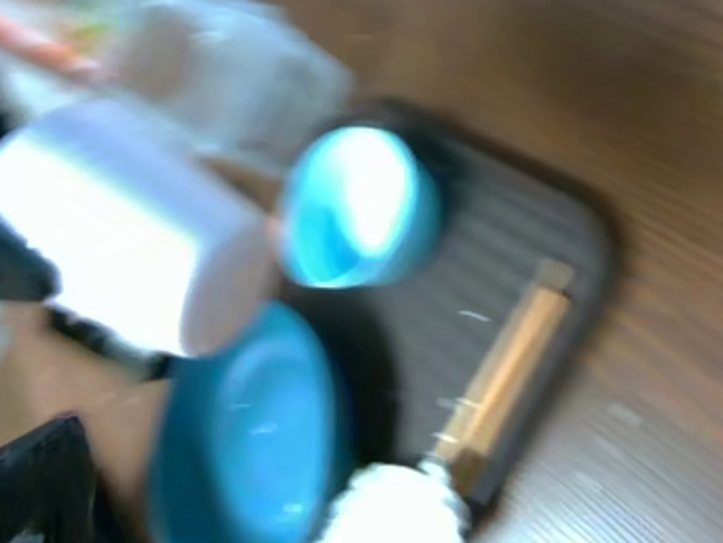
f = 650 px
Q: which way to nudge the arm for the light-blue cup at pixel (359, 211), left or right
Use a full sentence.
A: From the hand's current position, the light-blue cup at pixel (359, 211) is to the left.
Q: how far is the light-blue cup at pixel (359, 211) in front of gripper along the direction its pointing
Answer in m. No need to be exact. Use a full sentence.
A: The forward distance from the fingertips along the approach axis to the light-blue cup at pixel (359, 211) is 0.40 metres.
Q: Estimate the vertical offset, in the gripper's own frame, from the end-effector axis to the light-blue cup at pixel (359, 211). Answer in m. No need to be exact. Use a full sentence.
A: The TCP, moving up or down in the end effector's frame to center on the light-blue cup at pixel (359, 211), needs to go 0.13 metres down.
